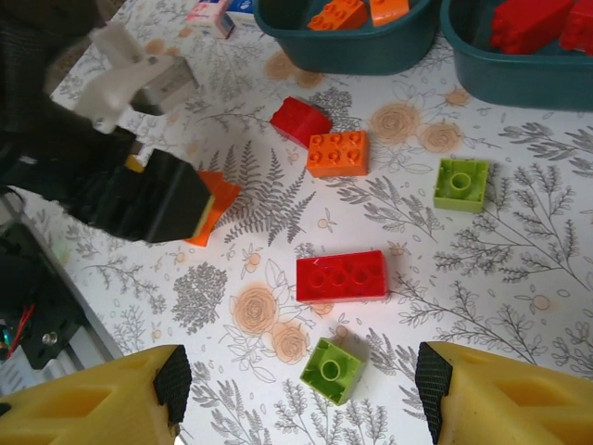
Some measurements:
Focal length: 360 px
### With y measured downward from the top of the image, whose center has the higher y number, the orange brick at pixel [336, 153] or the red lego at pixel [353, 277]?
the red lego

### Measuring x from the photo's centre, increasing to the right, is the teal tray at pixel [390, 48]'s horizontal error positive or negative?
positive

